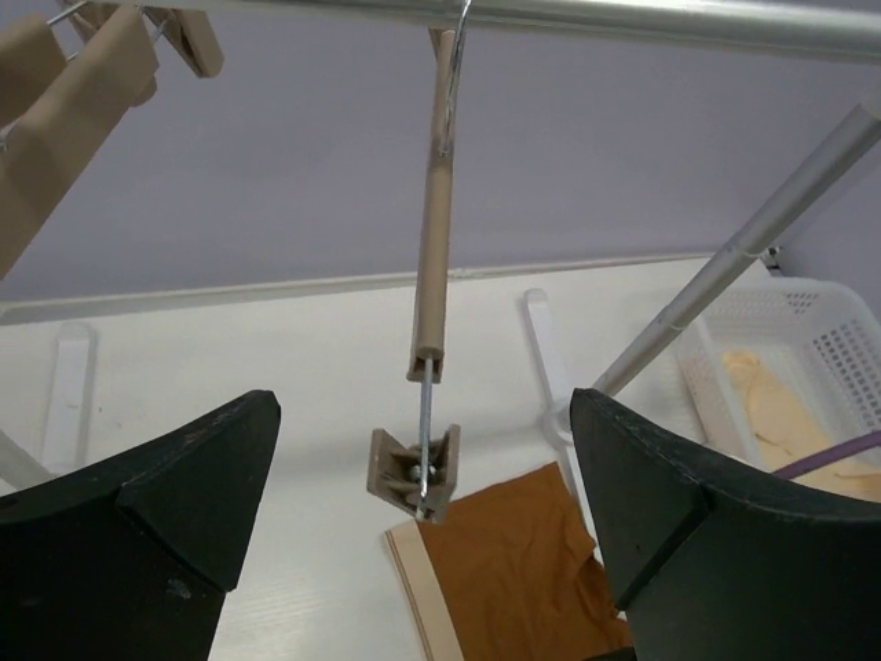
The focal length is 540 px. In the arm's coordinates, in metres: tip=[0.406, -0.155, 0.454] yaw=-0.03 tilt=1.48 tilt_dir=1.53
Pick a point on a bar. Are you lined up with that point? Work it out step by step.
Bar: pixel (796, 30)
Going straight down, the gripper lands at: (349, 610)
Offset right in the picture ≈ 0.125 m
Offset up in the picture ≈ 0.132 m
Picture right, in the arm's axes = (cos(yaw), sin(yaw)) = (cos(-0.03), sin(-0.03)) = (1.000, -0.030)
Picture up, in the arm's axes = (-sin(yaw), cos(yaw)) = (0.030, 1.000)
Move = offset right * picture right + offset up * picture up = 0.125 * (1.000, -0.030) + 0.132 * (0.030, 1.000) = (0.129, 0.128) m
Target = tip + move = (0.406, -0.155) + (0.129, 0.128) = (0.535, -0.027) m
Length of the move = sqrt(0.129^2 + 0.128^2) = 0.182 m
Lined up (within 0.02 m)? 0.182 >= 0.02, so no
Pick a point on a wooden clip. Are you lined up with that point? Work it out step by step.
Wooden clip: pixel (52, 141)
Going straight down, the gripper lands at: (349, 610)
Offset right in the picture ≈ -0.137 m
Offset up in the picture ≈ 0.100 m
Picture right, in the arm's axes = (cos(yaw), sin(yaw)) = (cos(-0.03), sin(-0.03)) = (1.000, -0.030)
Picture up, in the arm's axes = (-sin(yaw), cos(yaw)) = (0.030, 1.000)
Move = offset right * picture right + offset up * picture up = -0.137 * (1.000, -0.030) + 0.100 * (0.030, 1.000) = (-0.134, 0.104) m
Target = tip + move = (0.406, -0.155) + (-0.134, 0.104) = (0.272, -0.051) m
Length of the move = sqrt((-0.134)^2 + 0.104^2) = 0.170 m
Lined up (within 0.02 m)? 0.170 >= 0.02, so no
